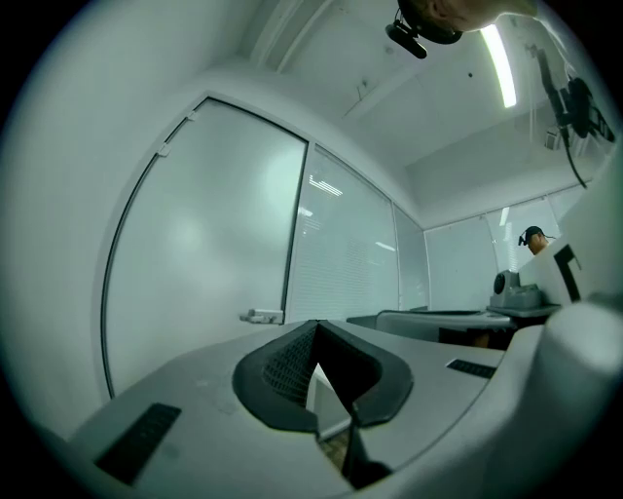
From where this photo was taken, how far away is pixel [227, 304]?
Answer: From the viewpoint of this photo, pixel [227, 304] is 0.60 m away.
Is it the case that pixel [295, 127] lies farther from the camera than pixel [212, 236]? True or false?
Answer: True.
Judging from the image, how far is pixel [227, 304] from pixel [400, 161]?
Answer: The distance separating pixel [227, 304] and pixel [400, 161] is roughly 3.54 m.
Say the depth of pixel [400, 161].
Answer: In camera coordinates, pixel [400, 161] has a depth of 2.50 m.
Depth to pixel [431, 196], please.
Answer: The distance between the lens and pixel [431, 196] is 2.29 m.
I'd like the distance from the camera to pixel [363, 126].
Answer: The range from the camera to pixel [363, 126] is 1.86 m.
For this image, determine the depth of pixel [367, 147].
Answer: Pixel [367, 147] appears at a camera distance of 1.70 m.
